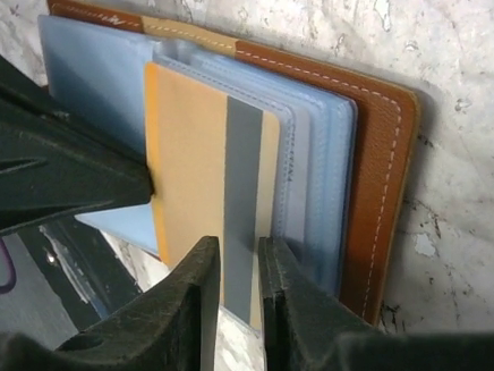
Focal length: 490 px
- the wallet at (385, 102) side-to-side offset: 3.5 centimetres right
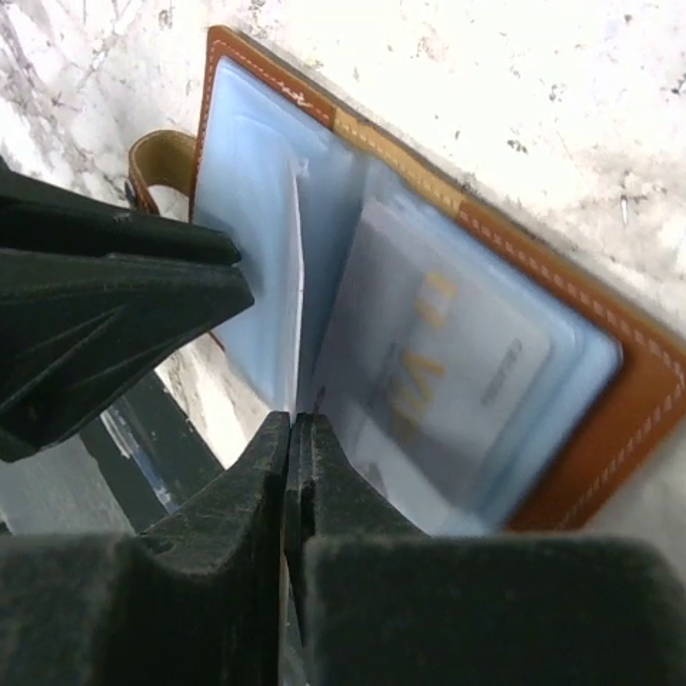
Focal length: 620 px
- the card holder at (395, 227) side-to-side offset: 2.3 centimetres right
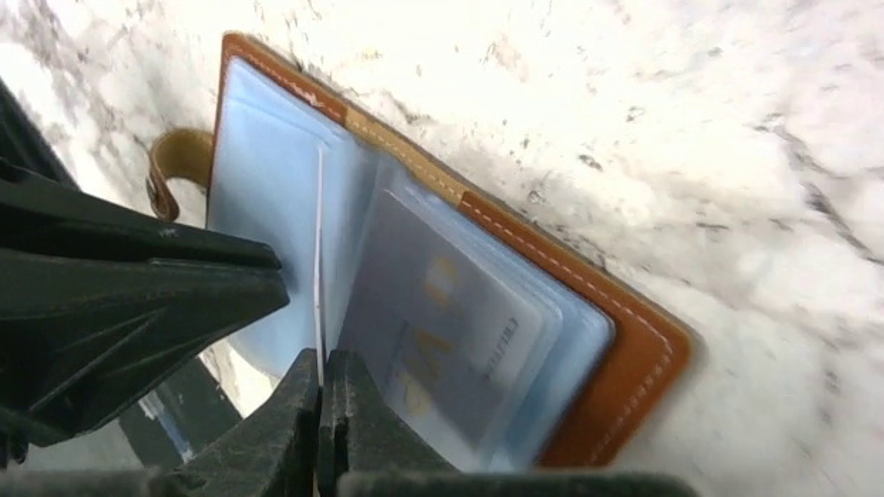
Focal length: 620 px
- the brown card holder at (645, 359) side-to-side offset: 6.2 centimetres right
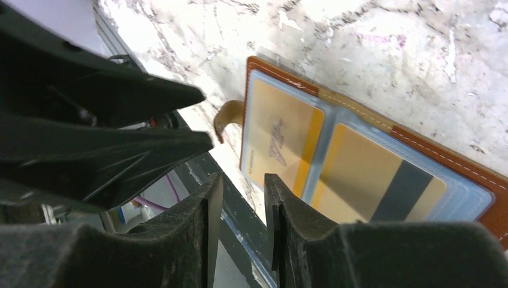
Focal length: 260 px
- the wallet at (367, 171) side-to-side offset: 6.1 centimetres right
